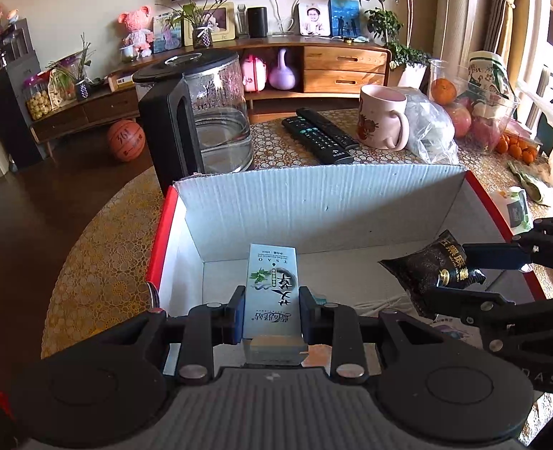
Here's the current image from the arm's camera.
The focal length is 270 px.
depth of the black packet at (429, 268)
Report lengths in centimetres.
15.3 cm.
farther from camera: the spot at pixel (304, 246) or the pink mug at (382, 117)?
The pink mug at (382, 117).
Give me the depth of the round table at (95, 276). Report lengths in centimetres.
27.2 cm.
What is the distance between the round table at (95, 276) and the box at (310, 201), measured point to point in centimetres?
26.8 cm.
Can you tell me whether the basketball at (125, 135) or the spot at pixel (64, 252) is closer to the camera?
The spot at pixel (64, 252).
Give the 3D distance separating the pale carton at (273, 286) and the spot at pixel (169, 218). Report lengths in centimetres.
9.6 cm.
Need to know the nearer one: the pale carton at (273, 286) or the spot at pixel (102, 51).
The pale carton at (273, 286).
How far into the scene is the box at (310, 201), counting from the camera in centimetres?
23.3 cm.
